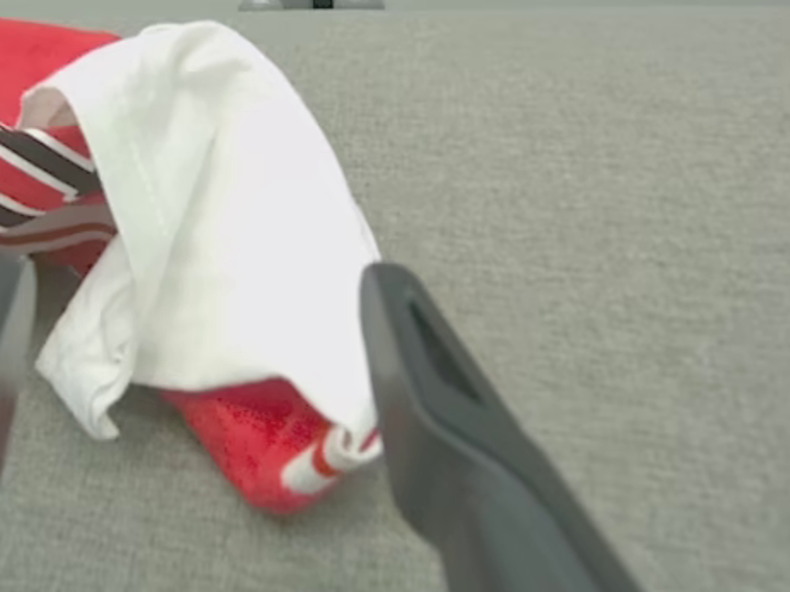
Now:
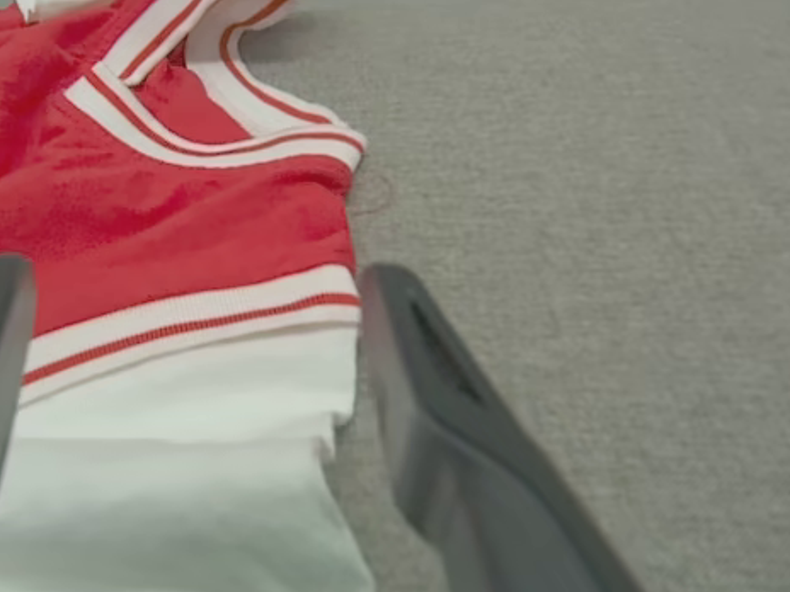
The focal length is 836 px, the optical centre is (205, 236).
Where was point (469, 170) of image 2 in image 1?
[707, 236]
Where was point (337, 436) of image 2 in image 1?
hidden
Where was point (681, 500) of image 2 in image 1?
out of view
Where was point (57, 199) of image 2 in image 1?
hidden
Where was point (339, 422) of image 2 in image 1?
hidden
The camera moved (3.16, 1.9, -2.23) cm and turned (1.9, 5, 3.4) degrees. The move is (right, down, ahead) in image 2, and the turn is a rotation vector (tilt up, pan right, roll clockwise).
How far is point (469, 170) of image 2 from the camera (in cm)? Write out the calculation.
Match in image 1: (707, 236)
Lens distortion: small
With the camera's turn undone = (707, 236) rotated by (-1.9, -5, -3.4) degrees = (612, 237)
Parallax in x = 612 - 469 = 143 px
Pixels from centre = 612 - 205 = 407 px
Depth = (focal length * move right - pixels from centre * move ahead) / parallax = (836 * 3.16 - 407 * (-2.23)) / 143 = (2641.76 - (-907.61)) / 143 = 3549.37 / 143 = 24.8 cm
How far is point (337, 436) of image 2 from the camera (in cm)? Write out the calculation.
Match in image 1: hidden, so can't triangulate
Estimated depth ≈ 17.4 cm
